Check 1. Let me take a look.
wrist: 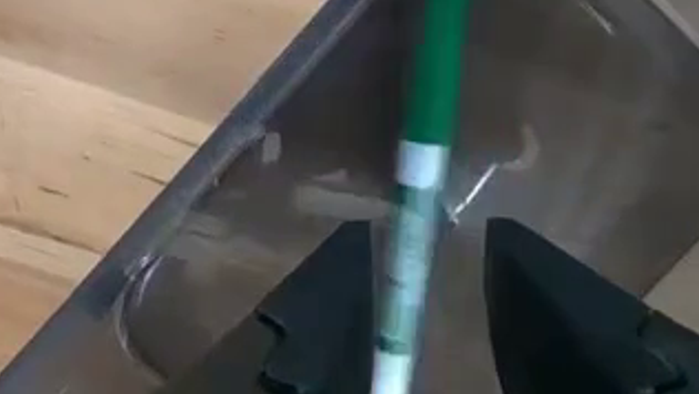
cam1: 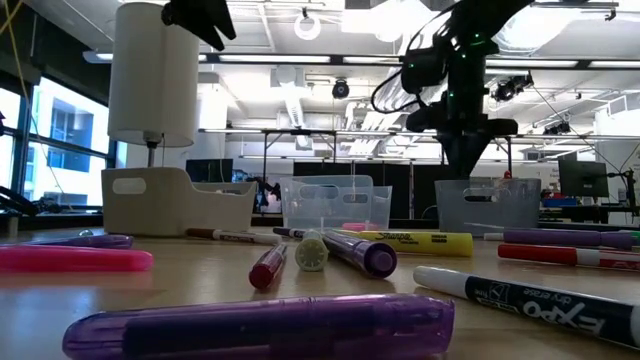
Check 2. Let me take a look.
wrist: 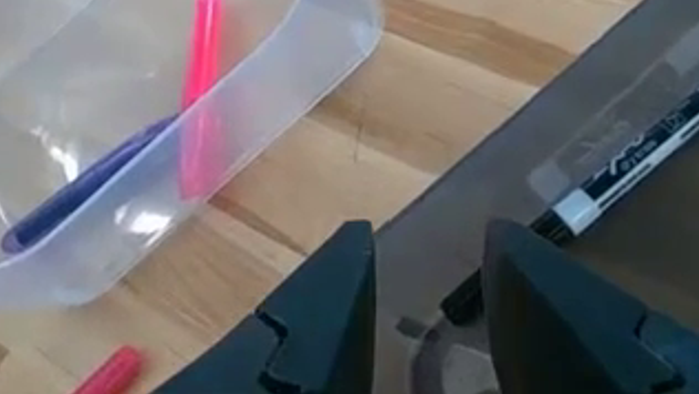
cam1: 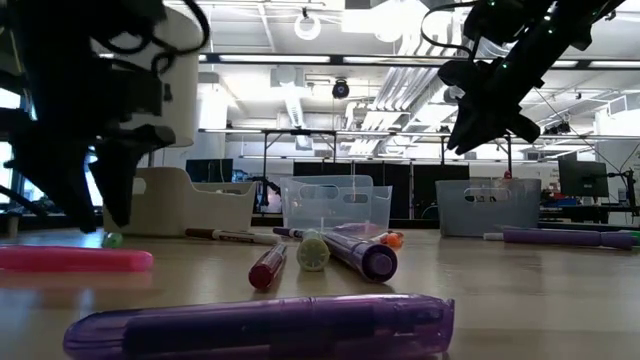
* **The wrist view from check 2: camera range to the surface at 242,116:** 24.8 centimeters
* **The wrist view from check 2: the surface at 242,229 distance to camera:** 27.1 centimeters
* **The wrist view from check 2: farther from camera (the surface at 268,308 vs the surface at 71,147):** the surface at 71,147
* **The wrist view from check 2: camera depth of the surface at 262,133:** 26.8 centimeters
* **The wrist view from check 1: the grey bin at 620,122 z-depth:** 20.1 centimeters
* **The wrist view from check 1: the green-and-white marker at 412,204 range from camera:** 19.3 centimeters
